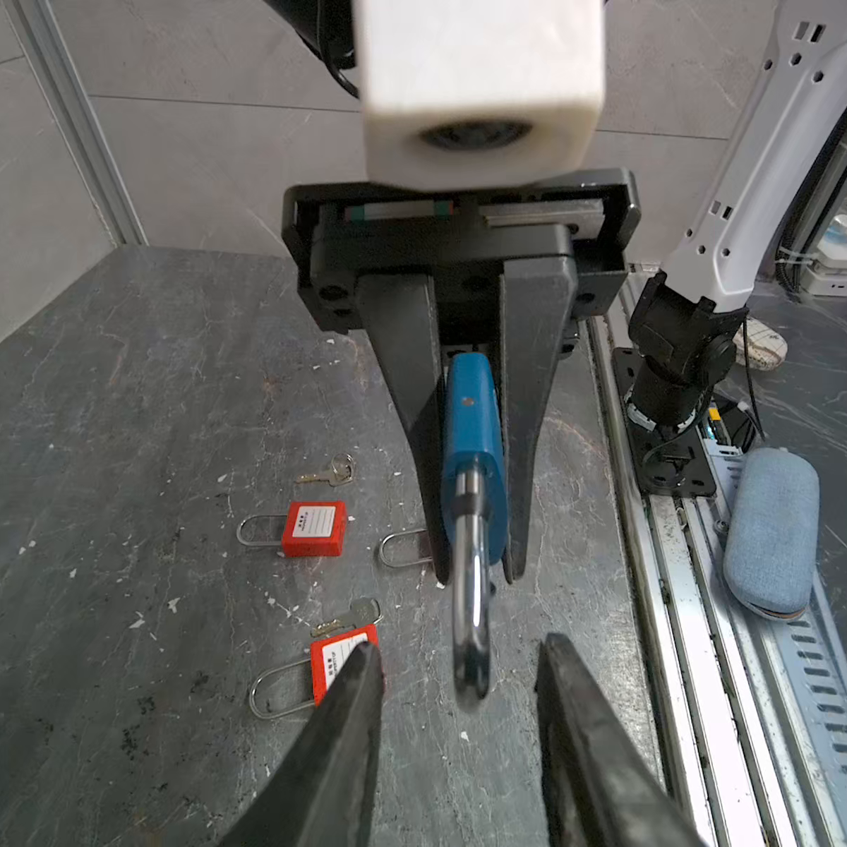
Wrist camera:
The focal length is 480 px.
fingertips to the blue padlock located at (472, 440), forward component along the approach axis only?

25 millimetres

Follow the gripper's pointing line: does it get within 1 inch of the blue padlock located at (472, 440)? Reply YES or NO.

NO

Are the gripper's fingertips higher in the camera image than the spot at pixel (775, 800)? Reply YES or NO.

YES

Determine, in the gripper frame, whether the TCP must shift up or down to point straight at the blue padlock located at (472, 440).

up

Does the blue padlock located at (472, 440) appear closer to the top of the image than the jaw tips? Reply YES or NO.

YES

